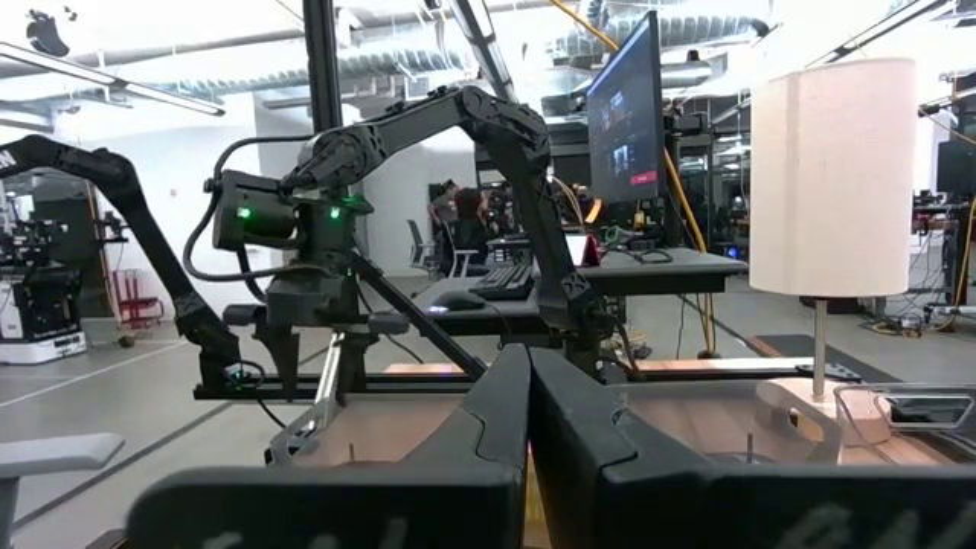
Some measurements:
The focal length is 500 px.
The monitor seen at (626, 89) and the white cylinder seen at (834, 113): distance? (in centimeters) Answer in JSON.
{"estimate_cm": 71.7}
I'm curious how long the white cylinder is. (in centimeters) Answer in JSON.
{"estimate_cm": 23.9}
Who is nearer to the camera, the monitor seen at (626, 89) or the white cylinder? Answer in JSON.
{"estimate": "white cylinder"}
